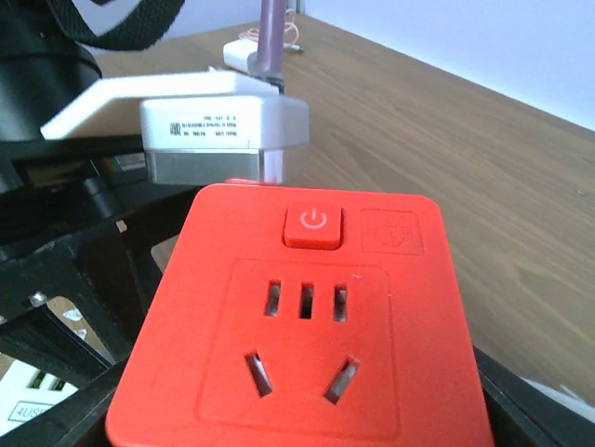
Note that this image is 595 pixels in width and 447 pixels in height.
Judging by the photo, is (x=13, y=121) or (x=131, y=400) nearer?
(x=131, y=400)

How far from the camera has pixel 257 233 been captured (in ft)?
0.259

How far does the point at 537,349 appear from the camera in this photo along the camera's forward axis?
19.3 cm

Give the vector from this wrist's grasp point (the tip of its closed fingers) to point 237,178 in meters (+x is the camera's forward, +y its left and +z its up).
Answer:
(0.000, 0.017, 0.045)

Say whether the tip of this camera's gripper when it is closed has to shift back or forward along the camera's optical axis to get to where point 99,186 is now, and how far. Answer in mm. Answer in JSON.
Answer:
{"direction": "forward", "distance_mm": 20}

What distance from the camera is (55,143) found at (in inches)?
4.17

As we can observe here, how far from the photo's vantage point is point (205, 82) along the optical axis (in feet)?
0.307

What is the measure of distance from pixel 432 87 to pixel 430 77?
1.06 inches

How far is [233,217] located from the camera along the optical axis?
0.082 m

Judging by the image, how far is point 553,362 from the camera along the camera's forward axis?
0.615ft

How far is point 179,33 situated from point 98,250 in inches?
21.97

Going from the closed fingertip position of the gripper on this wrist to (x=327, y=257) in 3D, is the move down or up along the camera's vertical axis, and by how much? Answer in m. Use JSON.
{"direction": "up", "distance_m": 0.026}

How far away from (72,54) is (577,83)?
0.451 meters

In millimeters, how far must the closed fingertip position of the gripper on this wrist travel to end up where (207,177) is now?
52

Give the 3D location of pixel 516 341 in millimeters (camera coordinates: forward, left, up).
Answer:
(196, -118, -63)

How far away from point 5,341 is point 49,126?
0.237ft

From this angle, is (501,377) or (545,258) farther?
(545,258)

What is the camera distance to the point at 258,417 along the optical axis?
54mm

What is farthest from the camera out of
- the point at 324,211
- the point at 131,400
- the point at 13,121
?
the point at 13,121

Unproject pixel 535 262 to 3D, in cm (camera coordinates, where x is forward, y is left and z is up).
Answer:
(23.6, -15.5, -2.4)

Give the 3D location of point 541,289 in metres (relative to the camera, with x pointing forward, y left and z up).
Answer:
(0.220, -0.148, -0.039)

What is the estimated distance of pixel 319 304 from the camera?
6.7cm

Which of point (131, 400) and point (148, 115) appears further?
point (148, 115)

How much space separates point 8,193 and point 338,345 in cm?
9.1

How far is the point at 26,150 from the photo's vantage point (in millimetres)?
98

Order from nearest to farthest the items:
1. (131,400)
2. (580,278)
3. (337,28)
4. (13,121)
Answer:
1. (131,400)
2. (13,121)
3. (580,278)
4. (337,28)
